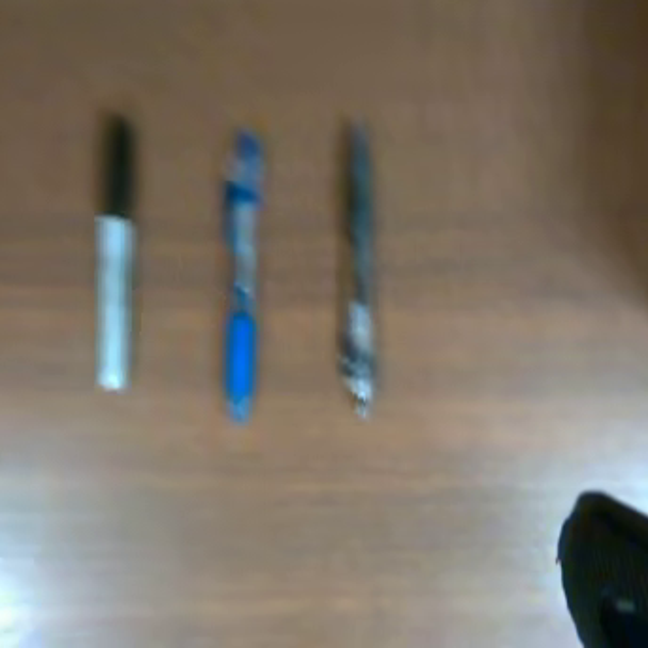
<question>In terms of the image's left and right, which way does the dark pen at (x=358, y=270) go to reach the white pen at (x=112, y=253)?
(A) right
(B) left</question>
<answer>(B)</answer>
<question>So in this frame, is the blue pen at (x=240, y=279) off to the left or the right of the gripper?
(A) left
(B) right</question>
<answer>(A)</answer>
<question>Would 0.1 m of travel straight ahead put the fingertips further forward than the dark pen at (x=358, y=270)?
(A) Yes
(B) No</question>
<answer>(B)</answer>
